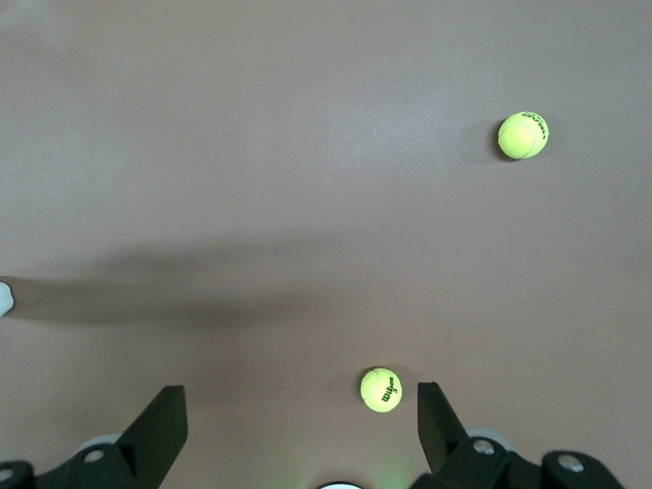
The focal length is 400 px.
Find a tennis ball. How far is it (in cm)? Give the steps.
Position in the image: (524, 134)
Endpoints: (523, 112), (523, 158)
Size in pixels = 158 - 112 = 46 px
True size ≈ 6.4 cm
Depth = focal length · true size / size in pixels = 400 · 6.4 / 46 = 55.7 cm
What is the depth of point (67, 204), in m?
0.644
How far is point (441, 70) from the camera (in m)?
0.589
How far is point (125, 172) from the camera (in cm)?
63.2
